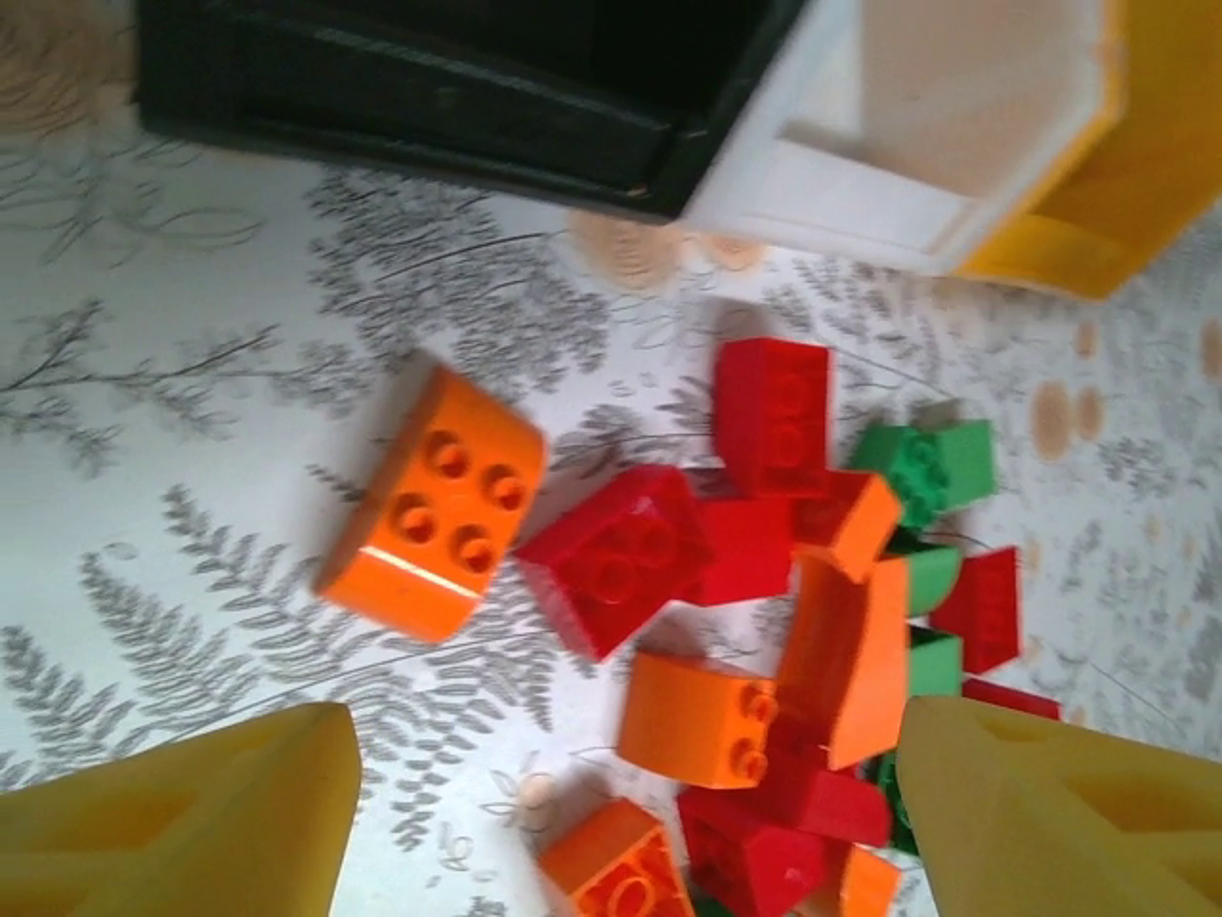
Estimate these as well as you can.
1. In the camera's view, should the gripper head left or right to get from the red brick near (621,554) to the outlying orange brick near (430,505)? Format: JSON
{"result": "left"}
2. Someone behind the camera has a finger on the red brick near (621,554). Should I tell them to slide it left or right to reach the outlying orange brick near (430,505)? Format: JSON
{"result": "left"}
